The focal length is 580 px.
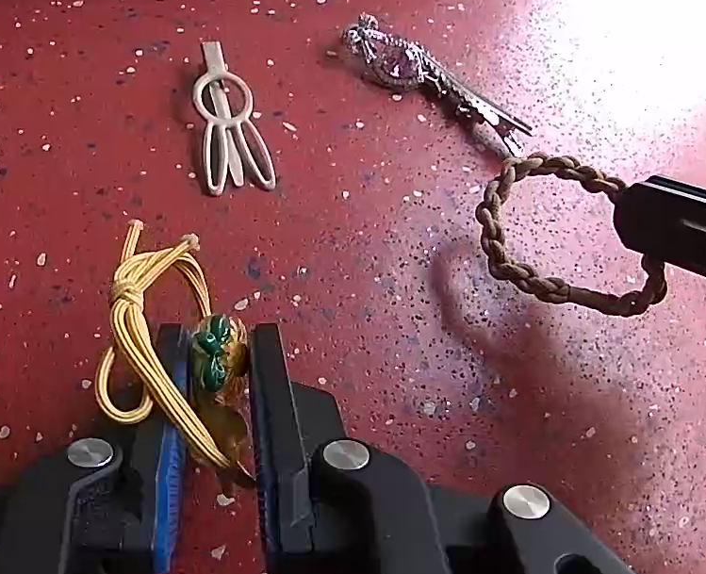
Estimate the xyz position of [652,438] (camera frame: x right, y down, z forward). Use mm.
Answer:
(102, 53, 172)

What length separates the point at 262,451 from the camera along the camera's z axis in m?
0.087

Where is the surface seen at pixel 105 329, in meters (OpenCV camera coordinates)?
(-0.061, 0.012, 0.137)

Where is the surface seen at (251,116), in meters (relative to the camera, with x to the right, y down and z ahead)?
(-0.032, -0.055, 0.180)

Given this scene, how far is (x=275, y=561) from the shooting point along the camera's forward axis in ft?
0.240

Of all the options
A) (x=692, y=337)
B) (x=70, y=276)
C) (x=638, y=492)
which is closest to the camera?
(x=70, y=276)

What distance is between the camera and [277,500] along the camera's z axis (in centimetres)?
8.0

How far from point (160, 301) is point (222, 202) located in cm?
3.6

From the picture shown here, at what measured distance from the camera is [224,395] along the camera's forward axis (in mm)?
111

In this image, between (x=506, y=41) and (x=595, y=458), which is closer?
(x=595, y=458)

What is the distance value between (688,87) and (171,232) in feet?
0.979

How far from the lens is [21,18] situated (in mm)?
172

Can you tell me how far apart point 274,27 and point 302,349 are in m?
0.127

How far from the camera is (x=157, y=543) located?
0.071 metres

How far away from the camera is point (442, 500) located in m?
0.084

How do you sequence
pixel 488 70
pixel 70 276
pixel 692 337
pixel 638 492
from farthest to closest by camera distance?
pixel 488 70, pixel 692 337, pixel 638 492, pixel 70 276

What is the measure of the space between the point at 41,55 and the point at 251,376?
0.468 feet

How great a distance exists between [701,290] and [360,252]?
15.0 centimetres

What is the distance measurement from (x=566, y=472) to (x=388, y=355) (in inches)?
2.58

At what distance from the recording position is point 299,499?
8.0cm

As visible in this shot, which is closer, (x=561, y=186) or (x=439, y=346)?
(x=439, y=346)

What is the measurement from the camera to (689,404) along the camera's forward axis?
183mm

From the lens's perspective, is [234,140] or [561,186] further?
[561,186]
